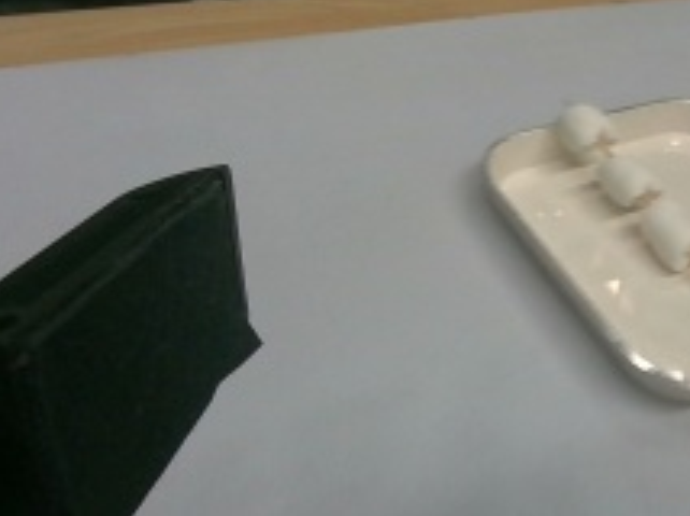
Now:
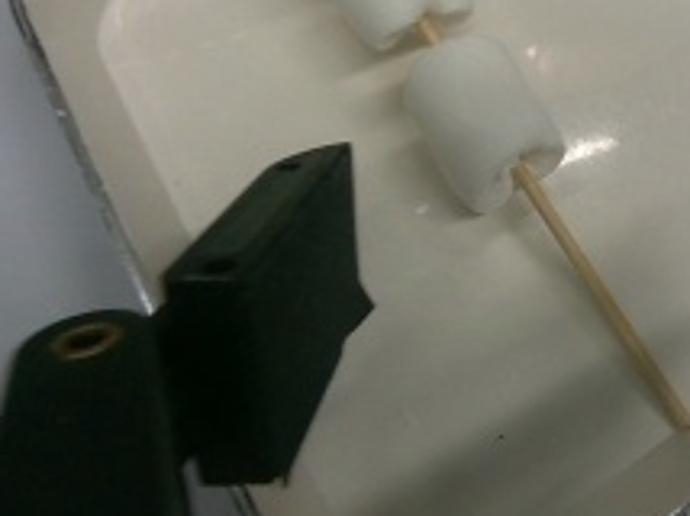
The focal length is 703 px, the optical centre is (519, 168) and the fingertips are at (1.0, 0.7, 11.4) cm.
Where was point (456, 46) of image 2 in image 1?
[662, 203]
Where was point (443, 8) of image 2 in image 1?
[654, 189]
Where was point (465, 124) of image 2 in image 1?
[671, 232]
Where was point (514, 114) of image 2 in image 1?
[689, 230]
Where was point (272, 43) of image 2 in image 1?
[569, 206]
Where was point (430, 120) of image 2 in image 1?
[654, 231]
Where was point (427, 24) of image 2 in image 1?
[647, 196]
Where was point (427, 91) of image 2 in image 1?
[652, 220]
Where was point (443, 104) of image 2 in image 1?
[661, 225]
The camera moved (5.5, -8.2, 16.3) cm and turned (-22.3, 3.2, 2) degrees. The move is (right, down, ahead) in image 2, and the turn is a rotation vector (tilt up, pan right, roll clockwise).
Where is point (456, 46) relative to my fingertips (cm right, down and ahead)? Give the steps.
Match in image 1: (662, 203)
Lens distortion: small
Without the rotation = (662, 203) rotated by (22.3, -3.2, -2) degrees = (625, -84)
Disparity in x = 625 − 456 = 169 px
Pixels from centre = 625 − 519 = 106 px
Depth = (focal length × move right − pixels from centre × move ahead) / disparity = (703 × 5.5 − 106 × 16.3) / 169 = (3866.5 − 1727.8) / 169 = 2138.7 / 169 = 12.7 cm
Right of the camera = (x − centre x) × depth / focal length = (456 − 519) × 12.7 / 703 = -1.1 cm
Down from the camera = (y − centre y) × depth / focal length = (46 − 168) × 12.7 / 703 = -2.2 cm
Offset = (right, down, depth) − fingertips = (-1.1, -2.2, 12.7) − (1.0, 0.7, 11.4) = (-2.1, -2.9, 1.3) cm
Between the fingers? no
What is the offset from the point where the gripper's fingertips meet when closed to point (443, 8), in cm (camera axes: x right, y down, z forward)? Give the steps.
Match in image 1: (654, 189)
Lens distortion: small
Without the rotation = (654, 189) rotated by (22.3, -3.2, -2) degrees = (617, -99)
Disparity in x = 617 − 443 = 174 px
Pixels from centre = 617 − 519 = 98 px
Depth = (focal length × move right − pixels from centre × move ahead) / disparity = (703 × 5.5 − 98 × 16.3) / 174 = (3866.5 − 1597.4) / 174 = 2269.1 / 174 = 13.0 cm
Right of the camera = (x − centre x) × depth / focal length = (443 − 519) × 13.0 / 703 = -1.4 cm
Down from the camera = (y − centre y) × depth / focal length = (8 − 168) × 13.0 / 703 = -3.0 cm
Offset = (right, down, depth) − fingertips = (-1.4, -3.0, 13.0) − (1.0, 0.7, 11.4) = (-2.4, -3.7, 1.6) cm
Between the fingers? no
